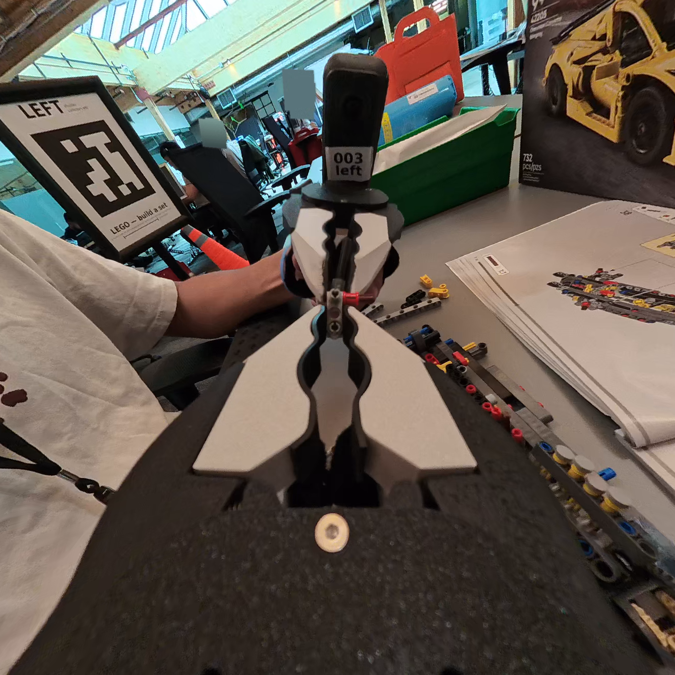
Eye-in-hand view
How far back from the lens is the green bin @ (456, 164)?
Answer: about 0.434 m
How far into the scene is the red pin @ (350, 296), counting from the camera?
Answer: about 0.144 m
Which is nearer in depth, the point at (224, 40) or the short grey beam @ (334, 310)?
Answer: the short grey beam @ (334, 310)
